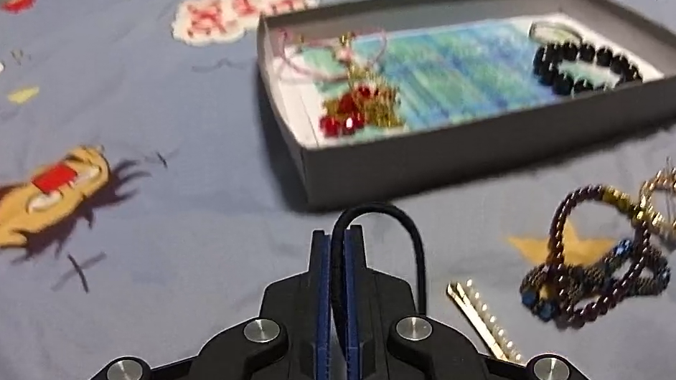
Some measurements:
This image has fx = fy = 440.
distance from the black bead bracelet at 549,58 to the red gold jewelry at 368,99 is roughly 142 mm
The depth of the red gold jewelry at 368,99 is 258 mm.
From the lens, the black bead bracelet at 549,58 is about 290 mm away.
